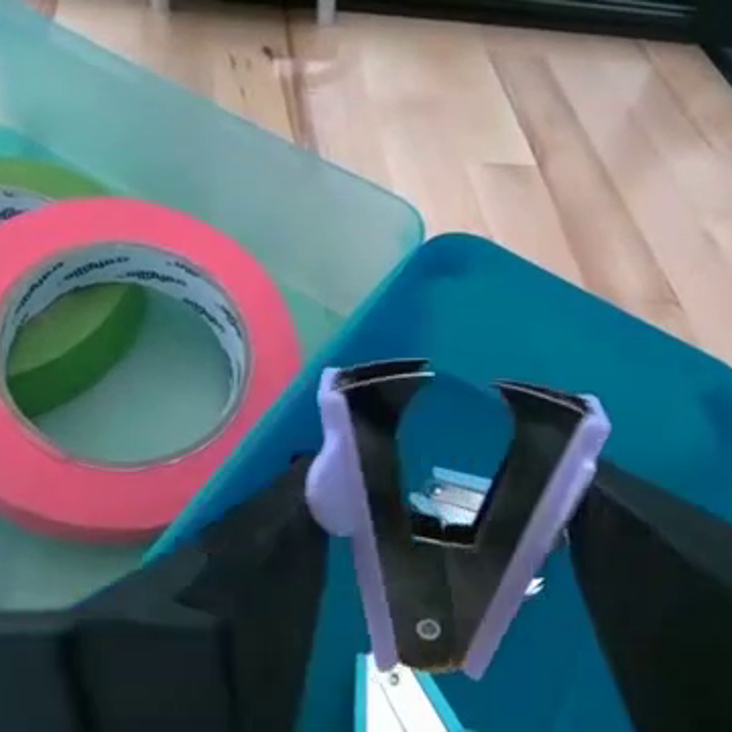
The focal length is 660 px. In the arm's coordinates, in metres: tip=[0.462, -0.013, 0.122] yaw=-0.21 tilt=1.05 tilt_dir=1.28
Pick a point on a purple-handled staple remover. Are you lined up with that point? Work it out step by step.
Purple-handled staple remover: at (442, 572)
Where the gripper would land, going straight down: (374, 673)
Offset right in the picture ≈ -0.004 m
Offset up in the picture ≈ -0.018 m, ignoring height (the point only appears above the landing spot because of the viewpoint)
Picture right, in the arm's axes = (cos(yaw), sin(yaw)) = (cos(-0.21), sin(-0.21)) = (0.978, -0.208)
Picture up, in the arm's axes = (-sin(yaw), cos(yaw)) = (0.208, 0.978)
Move = offset right × picture right + offset up × picture up = -0.004 × (0.978, -0.208) + (-0.018) × (0.208, 0.978) = (-0.008, -0.017) m
New position = tip + move = (0.462, -0.013) + (-0.008, -0.017) = (0.454, -0.030) m
Length of the move = √((-0.008)² + (-0.017)²) = 0.019 m
Lined up (within 0.02 m)? 0.019 < 0.02, so yes
